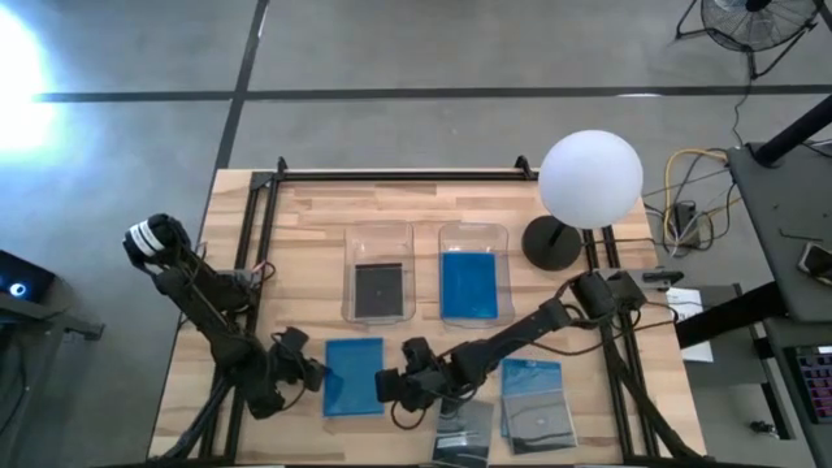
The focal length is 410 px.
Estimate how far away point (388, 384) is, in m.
0.812
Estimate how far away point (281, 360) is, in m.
0.851
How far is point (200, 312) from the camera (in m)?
0.705
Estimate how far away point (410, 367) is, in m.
0.848
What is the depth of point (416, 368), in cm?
83.7
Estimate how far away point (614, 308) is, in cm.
68.3
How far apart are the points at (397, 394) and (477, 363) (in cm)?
19.3
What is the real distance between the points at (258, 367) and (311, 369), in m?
0.108
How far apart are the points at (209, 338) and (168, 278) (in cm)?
13.6
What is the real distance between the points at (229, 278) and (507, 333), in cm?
60.0
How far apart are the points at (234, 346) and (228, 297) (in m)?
0.162
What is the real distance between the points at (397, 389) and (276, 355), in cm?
25.9
